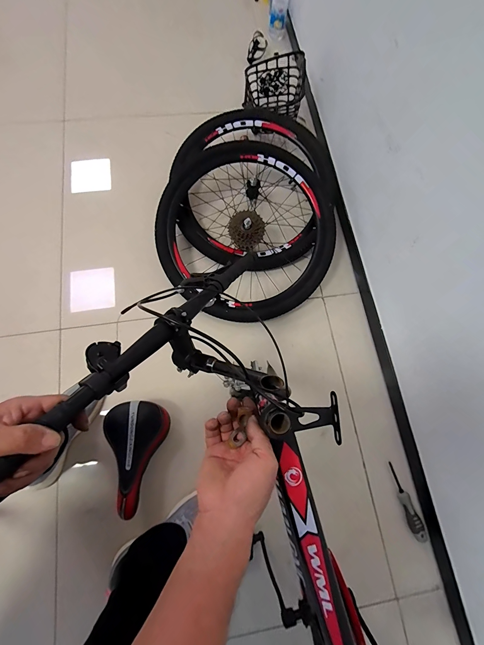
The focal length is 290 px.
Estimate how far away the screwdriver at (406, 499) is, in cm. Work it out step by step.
Edges: (388, 462), (427, 540)
Physical span parallel to the image plane ≈ 23.0 cm
Span in pixels = √((427 − 388)² + (540 − 462)²) = 87 px
Depth = focal length × physical span ÷ span in pixels = 290 × 23.0 ÷ 87 = 76.7 cm
